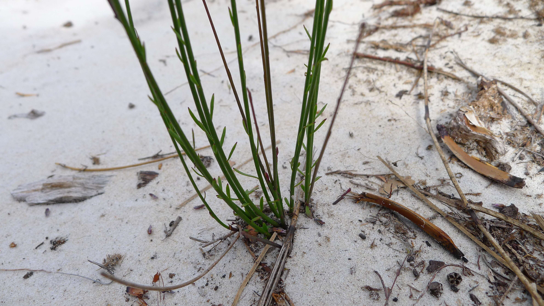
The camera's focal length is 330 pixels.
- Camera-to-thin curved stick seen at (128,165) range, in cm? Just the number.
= 23.6
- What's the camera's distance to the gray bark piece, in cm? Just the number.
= 21.8
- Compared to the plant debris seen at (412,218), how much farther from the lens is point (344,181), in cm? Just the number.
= 2.8
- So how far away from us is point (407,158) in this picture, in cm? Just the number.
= 20.1
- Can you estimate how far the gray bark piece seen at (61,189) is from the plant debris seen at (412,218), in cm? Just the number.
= 21.4
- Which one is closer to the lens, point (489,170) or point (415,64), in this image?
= point (489,170)
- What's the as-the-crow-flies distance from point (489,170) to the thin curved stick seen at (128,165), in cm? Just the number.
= 22.7
